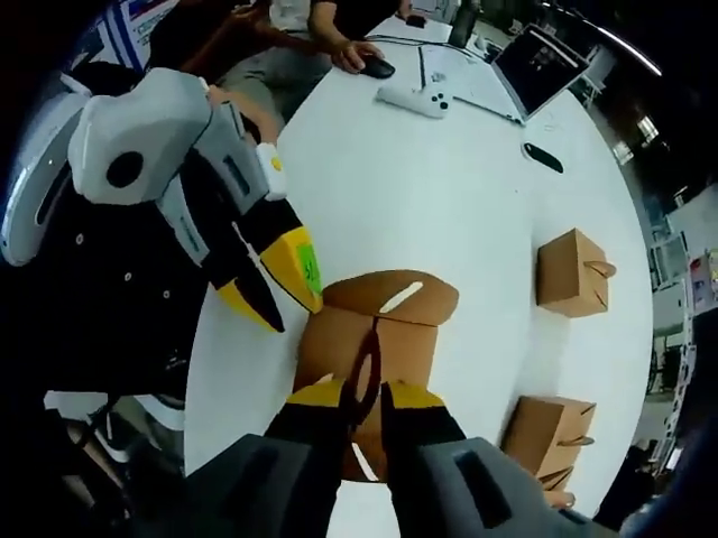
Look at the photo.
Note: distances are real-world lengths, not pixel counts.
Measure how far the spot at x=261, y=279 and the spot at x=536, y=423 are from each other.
Looks like 33.1 cm.
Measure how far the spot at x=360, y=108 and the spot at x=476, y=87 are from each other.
Looks like 33.3 cm.
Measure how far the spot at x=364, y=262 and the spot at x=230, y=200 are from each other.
Looks like 17.4 cm.
